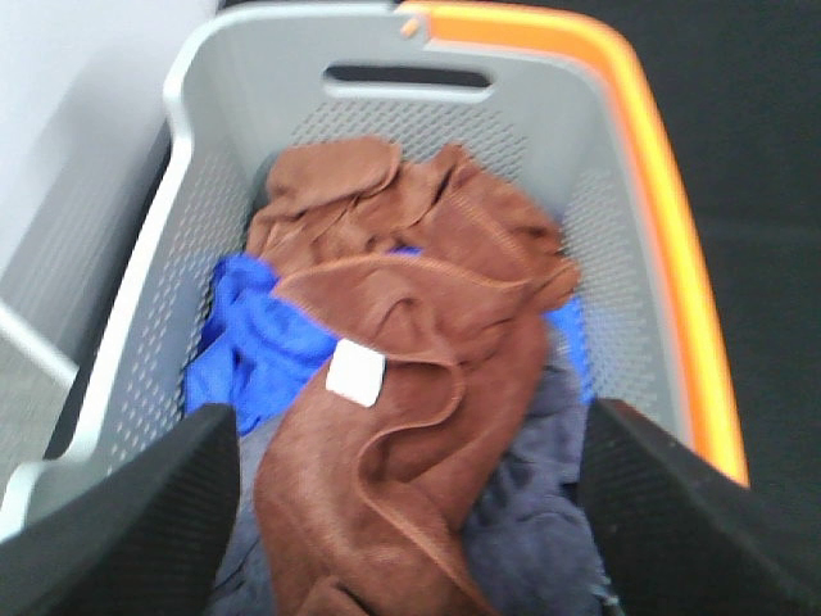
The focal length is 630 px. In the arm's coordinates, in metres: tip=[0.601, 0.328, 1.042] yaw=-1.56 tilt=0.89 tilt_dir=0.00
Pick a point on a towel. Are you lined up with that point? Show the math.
Towel: at (423, 322)
Spot straight below the gripper: (393, 562)
Gap right in the image ~ 0.015 m
Gap up in the image ~ 0.126 m
Image right, in the arm's axes = (cos(yaw), sin(yaw)) = (cos(-1.56), sin(-1.56)) = (0.011, -1.000)
Image up, in the arm's axes = (-sin(yaw), cos(yaw)) = (1.000, 0.011)
Move = gap right * image right + gap up * image up = 0.015 * (0.011, -1.000) + 0.126 * (1.000, 0.011) = (0.126, -0.014) m
New position = tip + move = (0.601, 0.328) + (0.126, -0.014) = (0.727, 0.314) m
Length of the move = sqrt(0.126**2 + (-0.014)**2) = 0.127 m
Lined up (within 0.02 m)? 0.127 >= 0.02, so no
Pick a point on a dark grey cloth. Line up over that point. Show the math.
Dark grey cloth: at (539, 515)
Spot straight below the gripper: (393, 562)
Gap right in the image ~ 0.075 m
Gap up in the image ~ 0.026 m
Image right, in the arm's axes = (cos(yaw), sin(yaw)) = (cos(-1.56), sin(-1.56)) = (0.011, -1.000)
Image up, in the arm's axes = (-sin(yaw), cos(yaw)) = (1.000, 0.011)
Move = gap right * image right + gap up * image up = 0.075 * (0.011, -1.000) + 0.026 * (1.000, 0.011) = (0.027, -0.075) m
New position = tip + move = (0.601, 0.328) + (0.027, -0.075) = (0.628, 0.253) m
Length of the move = sqrt(0.027**2 + (-0.075)**2) = 0.080 m
Lined up already (within 0.02 m)? 0.080 >= 0.02, so no
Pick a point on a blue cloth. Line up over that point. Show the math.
Blue cloth: at (250, 339)
Spot straight below the gripper: (393, 562)
Gap right in the image ~ -0.089 m
Gap up in the image ~ 0.130 m
Image right, in the arm's axes = (cos(yaw), sin(yaw)) = (cos(-1.56), sin(-1.56)) = (0.011, -1.000)
Image up, in the arm's axes = (-sin(yaw), cos(yaw)) = (1.000, 0.011)
Move = gap right * image right + gap up * image up = -0.089 * (0.011, -1.000) + 0.130 * (1.000, 0.011) = (0.129, 0.090) m
New position = tip + move = (0.601, 0.328) + (0.129, 0.090) = (0.730, 0.418) m
Length of the move = sqrt(0.129**2 + 0.090**2) = 0.157 m
Lined up already (within 0.02 m)? 0.157 >= 0.02, so no
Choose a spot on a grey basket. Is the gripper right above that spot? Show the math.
Grey basket: at (258, 77)
Spot straight below the gripper: (393, 562)
Gap right in the image ~ -0.095 m
Gap up in the image ~ 0.296 m
Image right, in the arm's axes = (cos(yaw), sin(yaw)) = (cos(-1.56), sin(-1.56)) = (0.011, -1.000)
Image up, in the arm's axes = (-sin(yaw), cos(yaw)) = (1.000, 0.011)
Move = gap right * image right + gap up * image up = -0.095 * (0.011, -1.000) + 0.296 * (1.000, 0.011) = (0.295, 0.098) m
New position = tip + move = (0.601, 0.328) + (0.295, 0.098) = (0.896, 0.426) m
Length of the move = sqrt(0.295**2 + 0.098**2) = 0.311 m
Lined up (within 0.02 m)? 0.311 >= 0.02, so no
